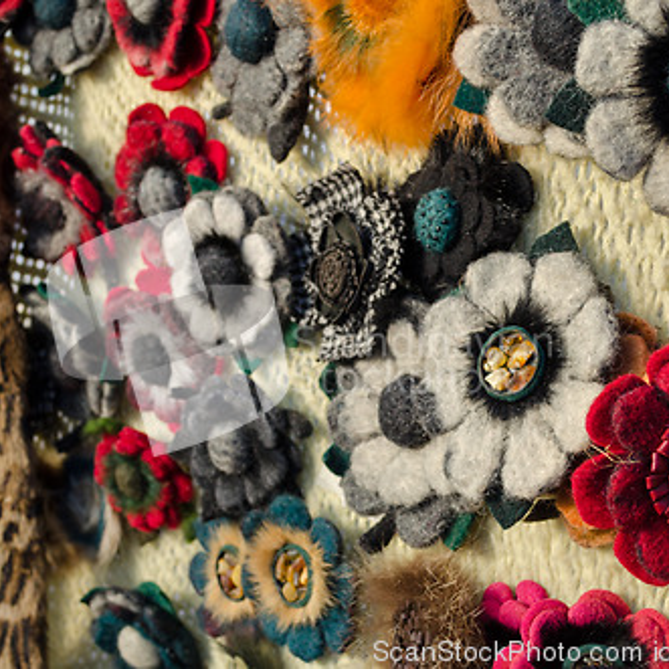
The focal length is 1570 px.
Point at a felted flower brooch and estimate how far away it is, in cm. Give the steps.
Pixel: (518, 374)
Opposite edges: (492, 512), (542, 255)
Size in the image = √((542 − 492)² + (512 − 255)²) = 262 px
Real size ≈ 9.0 cm
Distance = focal length × real size / size in the image = 1570 × 9.0 / 262 = 53.9 cm
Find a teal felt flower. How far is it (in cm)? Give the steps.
Pixel: (298, 579)
Opposite edges: (275, 500), (320, 655)
Size in the image = √((320 − 275)² + (655 − 500)²) = 161 px
Real size ≈ 6.6 cm
Distance = focal length × real size / size in the image = 1570 × 6.6 / 161 = 64.4 cm
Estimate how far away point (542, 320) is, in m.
0.536
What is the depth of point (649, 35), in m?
0.497
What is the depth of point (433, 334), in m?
0.563
